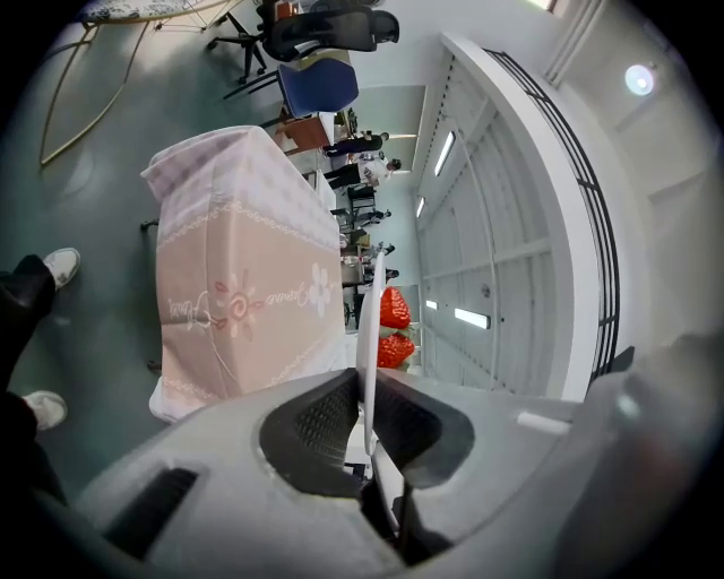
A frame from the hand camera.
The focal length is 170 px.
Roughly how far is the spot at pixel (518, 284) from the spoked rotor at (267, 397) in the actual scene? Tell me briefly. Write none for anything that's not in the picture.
none
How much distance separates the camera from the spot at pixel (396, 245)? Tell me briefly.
From the lens, the spot at pixel (396, 245) is about 491cm away.
